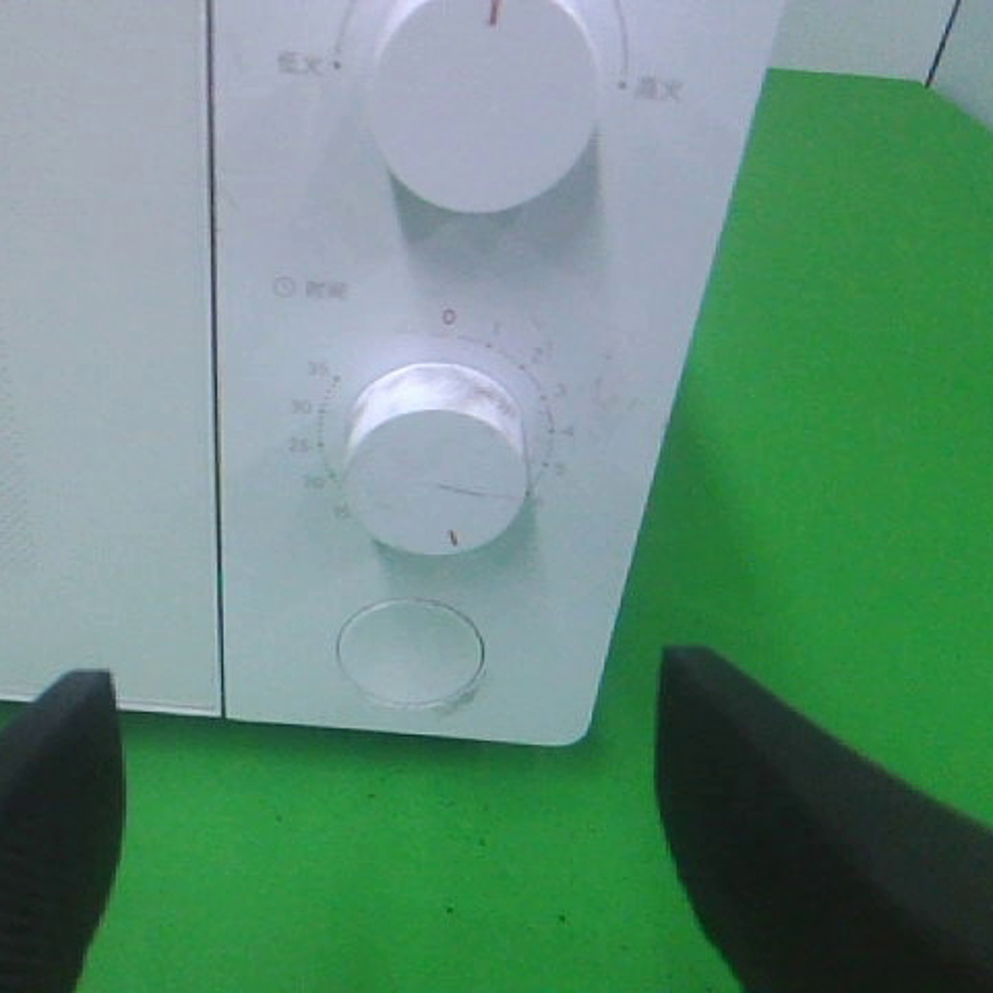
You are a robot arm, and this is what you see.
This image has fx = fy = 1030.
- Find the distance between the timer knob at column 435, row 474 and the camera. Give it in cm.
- That's 20.1 cm.
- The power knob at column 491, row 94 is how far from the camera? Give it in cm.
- About 16.1 cm from the camera.
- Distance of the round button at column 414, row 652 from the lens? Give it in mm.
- Estimated at 248 mm.
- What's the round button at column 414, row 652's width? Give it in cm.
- I'd put it at 3.5 cm.
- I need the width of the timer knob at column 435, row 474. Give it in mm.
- Roughly 35 mm.
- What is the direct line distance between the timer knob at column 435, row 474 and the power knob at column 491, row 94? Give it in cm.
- 7.2 cm or so.
